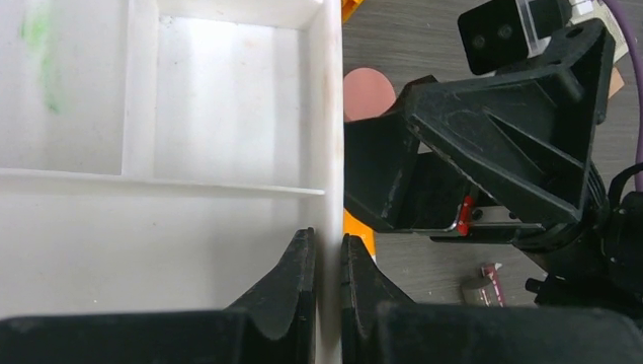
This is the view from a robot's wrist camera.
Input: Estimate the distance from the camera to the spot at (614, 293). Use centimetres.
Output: 25.6
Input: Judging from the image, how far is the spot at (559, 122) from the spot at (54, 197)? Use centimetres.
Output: 19.3
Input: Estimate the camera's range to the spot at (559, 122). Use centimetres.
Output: 18.1
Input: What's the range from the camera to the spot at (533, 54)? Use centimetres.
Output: 25.0
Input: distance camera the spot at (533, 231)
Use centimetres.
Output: 20.6
